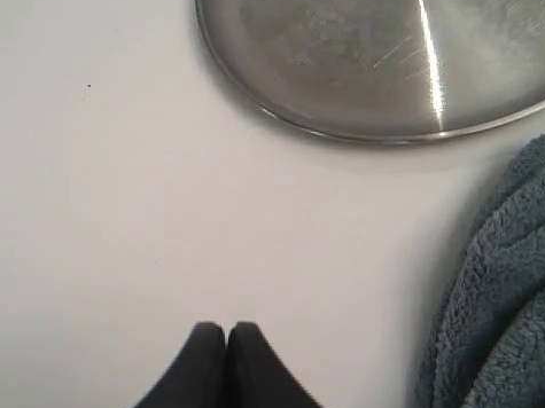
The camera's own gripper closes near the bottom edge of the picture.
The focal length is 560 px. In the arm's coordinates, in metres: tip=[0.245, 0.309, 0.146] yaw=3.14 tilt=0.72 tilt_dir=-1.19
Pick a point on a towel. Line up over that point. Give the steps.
Towel: pixel (512, 350)
Where the gripper would land: (319, 406)
Gap right in the picture ~ 0.074 m
Gap up in the picture ~ 0.020 m
Picture right, in the arm's axes = (cos(yaw), sin(yaw)) = (cos(3.14), sin(3.14)) = (-1.000, 0.002)
Picture up, in the arm's axes = (-sin(yaw), cos(yaw)) = (-0.002, -1.000)
Move = gap right * picture right + gap up * picture up = 0.074 * (-1.000, 0.002) + 0.020 * (-0.002, -1.000) = (-0.074, -0.020) m
Target = tip + move = (0.245, 0.309) + (-0.074, -0.020) = (0.171, 0.289) m
Length of the move = sqrt((-0.074)**2 + (-0.020)**2) = 0.077 m
Lined up to begin with (within 0.02 m)? 0.077 >= 0.02, so no
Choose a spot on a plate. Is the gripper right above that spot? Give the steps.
Plate: pixel (368, 52)
Where the gripper would land: (319, 406)
Gap right in the picture ~ 0.034 m
Gap up in the picture ~ 0.192 m
Picture right, in the arm's axes = (cos(yaw), sin(yaw)) = (cos(3.14), sin(3.14)) = (-1.000, 0.002)
Picture up, in the arm's axes = (-sin(yaw), cos(yaw)) = (-0.002, -1.000)
Move = gap right * picture right + gap up * picture up = 0.034 * (-1.000, 0.002) + 0.192 * (-0.002, -1.000) = (-0.034, -0.192) m
Target = tip + move = (0.245, 0.309) + (-0.034, -0.192) = (0.211, 0.117) m
Length of the move = sqrt((-0.034)**2 + (-0.192)**2) = 0.195 m
Lined up (within 0.02 m)? 0.195 >= 0.02, so no
